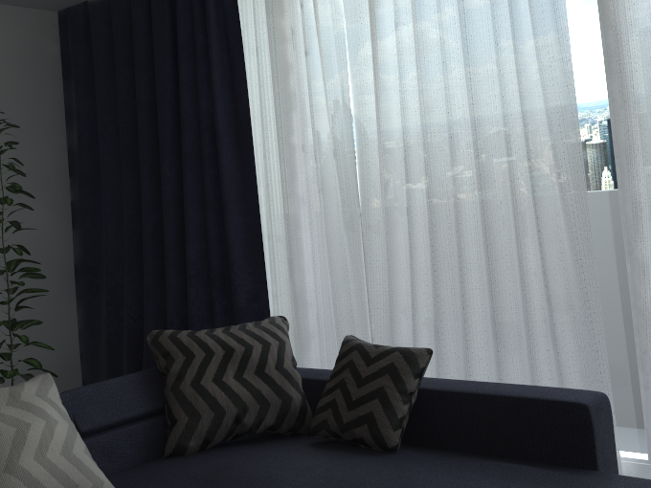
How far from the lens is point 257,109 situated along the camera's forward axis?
442 cm

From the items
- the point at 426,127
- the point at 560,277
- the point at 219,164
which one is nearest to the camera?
the point at 560,277

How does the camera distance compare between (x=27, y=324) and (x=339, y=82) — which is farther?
(x=27, y=324)

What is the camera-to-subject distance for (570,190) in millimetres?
3379

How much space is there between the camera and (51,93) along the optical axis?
17.2 ft

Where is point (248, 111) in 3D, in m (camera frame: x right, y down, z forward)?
(-0.40, -0.69, 4.34)

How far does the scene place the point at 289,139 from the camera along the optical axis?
4.26 meters

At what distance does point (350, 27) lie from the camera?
3.97 meters

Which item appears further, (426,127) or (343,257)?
(343,257)

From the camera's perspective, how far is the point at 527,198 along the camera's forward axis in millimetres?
3523

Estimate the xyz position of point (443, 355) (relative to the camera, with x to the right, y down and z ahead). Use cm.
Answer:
(52, 48, 380)

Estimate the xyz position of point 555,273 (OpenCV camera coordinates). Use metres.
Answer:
(0.92, 0.11, 3.44)

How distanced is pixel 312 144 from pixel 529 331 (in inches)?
55.3

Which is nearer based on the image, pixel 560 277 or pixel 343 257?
pixel 560 277

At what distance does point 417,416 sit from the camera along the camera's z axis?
3.15 metres

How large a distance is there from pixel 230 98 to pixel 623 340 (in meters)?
2.28

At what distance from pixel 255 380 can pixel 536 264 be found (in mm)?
1237

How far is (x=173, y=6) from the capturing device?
15.3 feet

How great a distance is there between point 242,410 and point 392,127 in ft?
4.76

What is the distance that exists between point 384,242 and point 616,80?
1240 mm

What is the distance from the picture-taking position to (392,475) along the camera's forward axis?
274cm

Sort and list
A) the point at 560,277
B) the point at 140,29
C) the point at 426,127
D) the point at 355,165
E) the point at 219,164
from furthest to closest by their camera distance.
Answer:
the point at 140,29 → the point at 219,164 → the point at 355,165 → the point at 426,127 → the point at 560,277

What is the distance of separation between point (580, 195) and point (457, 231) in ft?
1.88
